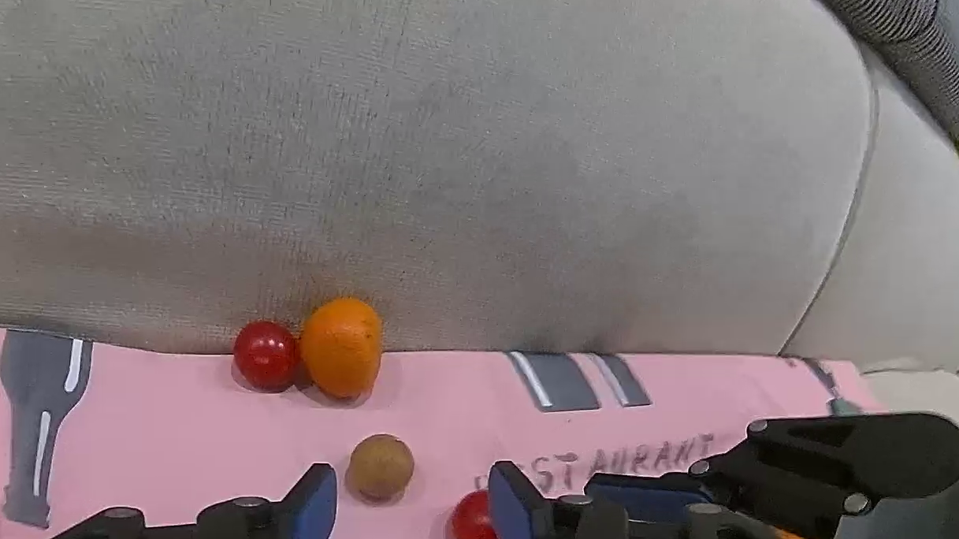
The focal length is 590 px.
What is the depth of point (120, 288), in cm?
23.5
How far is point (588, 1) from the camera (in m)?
0.23
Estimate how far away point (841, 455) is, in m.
0.15
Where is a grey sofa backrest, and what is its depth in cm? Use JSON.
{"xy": [332, 87], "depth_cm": 21.8}
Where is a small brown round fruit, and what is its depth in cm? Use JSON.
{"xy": [380, 466], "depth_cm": 22.6}
